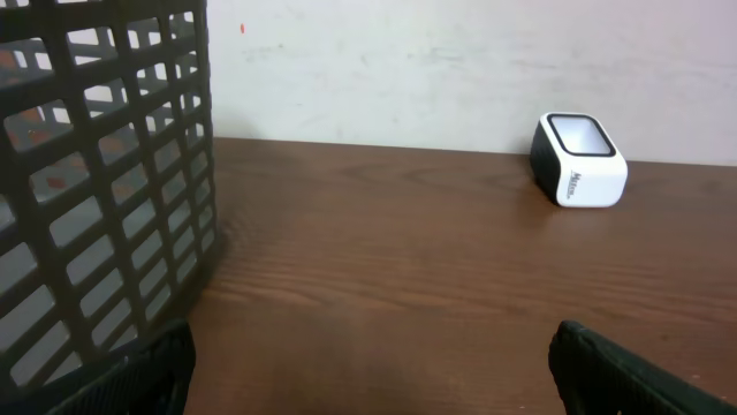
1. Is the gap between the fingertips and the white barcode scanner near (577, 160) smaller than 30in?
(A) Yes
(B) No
(A) Yes
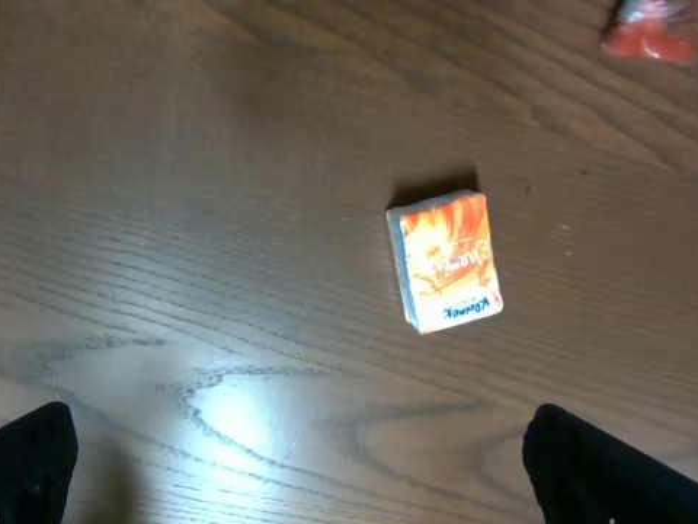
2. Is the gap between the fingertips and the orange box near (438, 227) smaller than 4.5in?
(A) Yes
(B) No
(B) No
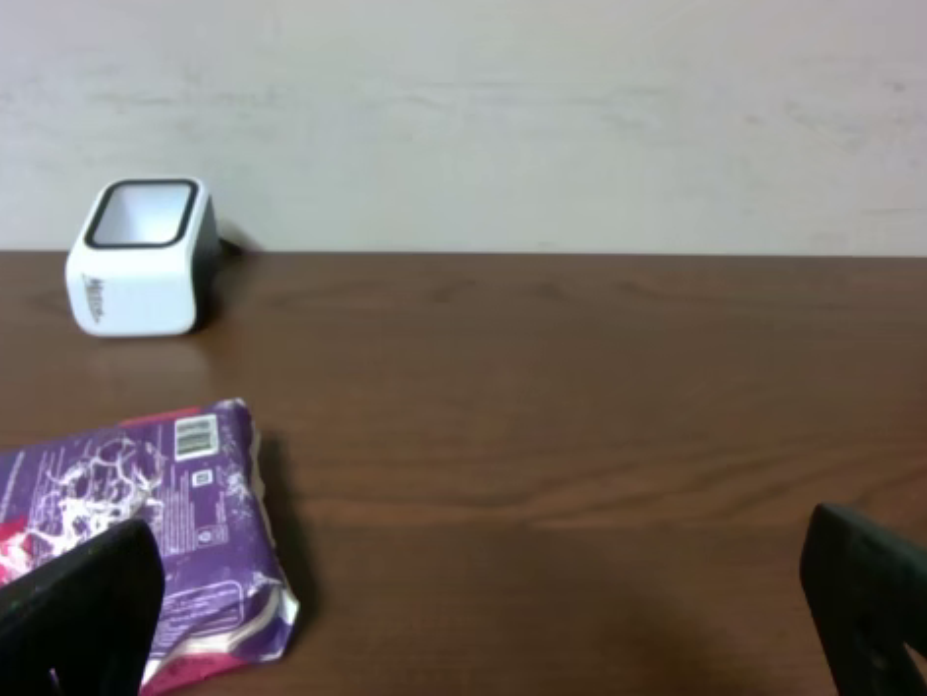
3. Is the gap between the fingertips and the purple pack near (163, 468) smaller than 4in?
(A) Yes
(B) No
(B) No
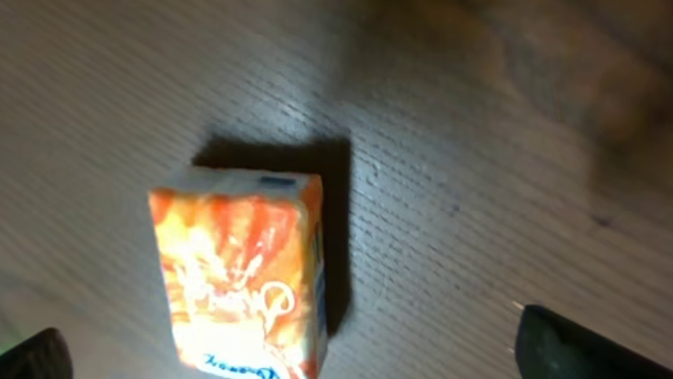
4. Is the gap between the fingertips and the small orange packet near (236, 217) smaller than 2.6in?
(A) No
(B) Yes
(B) Yes
